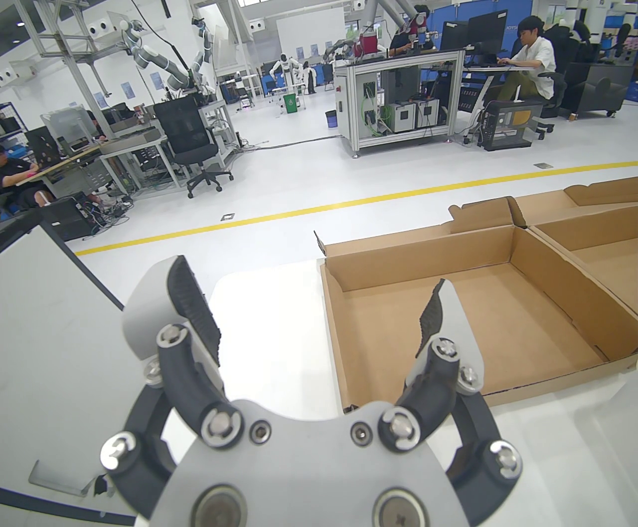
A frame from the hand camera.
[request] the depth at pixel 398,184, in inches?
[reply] Around 89.2 inches.
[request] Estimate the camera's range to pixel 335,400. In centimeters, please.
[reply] Maybe 29.0 centimeters.
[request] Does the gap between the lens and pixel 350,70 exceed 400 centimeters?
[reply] No.
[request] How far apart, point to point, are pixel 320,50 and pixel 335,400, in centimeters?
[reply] Somewhere around 704.1 centimeters.
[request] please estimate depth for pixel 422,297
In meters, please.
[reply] I'd say 0.370 meters.
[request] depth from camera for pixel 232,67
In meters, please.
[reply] Close to 5.296 meters.
